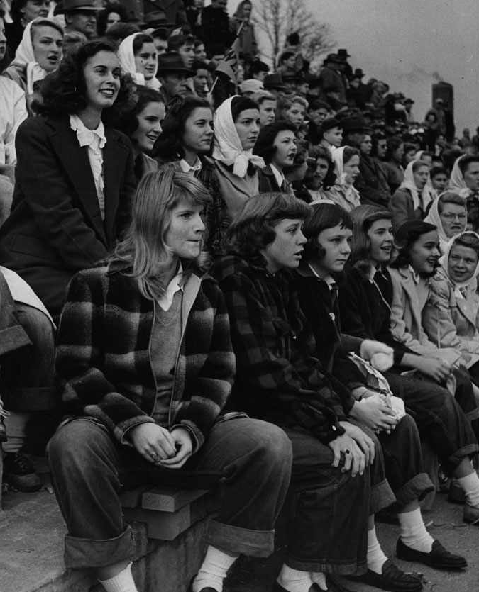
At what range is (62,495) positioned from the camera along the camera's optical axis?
273cm

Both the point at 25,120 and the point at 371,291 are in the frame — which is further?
the point at 371,291

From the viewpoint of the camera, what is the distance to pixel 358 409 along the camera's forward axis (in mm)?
3901

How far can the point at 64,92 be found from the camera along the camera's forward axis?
3.84 m

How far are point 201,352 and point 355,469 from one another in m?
0.81

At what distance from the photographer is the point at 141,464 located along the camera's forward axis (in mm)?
3031

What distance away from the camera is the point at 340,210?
423 cm

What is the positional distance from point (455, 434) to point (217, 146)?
2656 mm

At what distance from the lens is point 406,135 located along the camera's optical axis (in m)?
15.2

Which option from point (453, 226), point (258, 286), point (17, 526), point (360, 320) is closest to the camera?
point (17, 526)

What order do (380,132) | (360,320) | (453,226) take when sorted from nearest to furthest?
1. (360,320)
2. (453,226)
3. (380,132)

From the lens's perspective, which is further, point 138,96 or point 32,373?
point 138,96

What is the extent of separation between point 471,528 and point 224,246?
80.4 inches

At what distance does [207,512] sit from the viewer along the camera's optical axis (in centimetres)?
348

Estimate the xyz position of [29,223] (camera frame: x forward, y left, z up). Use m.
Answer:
(3.72, 0.92, 0.32)

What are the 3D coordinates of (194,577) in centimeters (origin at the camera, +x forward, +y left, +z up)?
(314, 17, -103)

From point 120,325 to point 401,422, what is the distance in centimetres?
160

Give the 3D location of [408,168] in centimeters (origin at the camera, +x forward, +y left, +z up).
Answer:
(1028, -207, 156)

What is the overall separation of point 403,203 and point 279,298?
631 cm

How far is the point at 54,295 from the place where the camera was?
3.55m

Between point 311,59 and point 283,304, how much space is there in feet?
83.9

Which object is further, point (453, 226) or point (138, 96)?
point (453, 226)

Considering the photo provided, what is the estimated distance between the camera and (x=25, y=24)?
7.59 metres
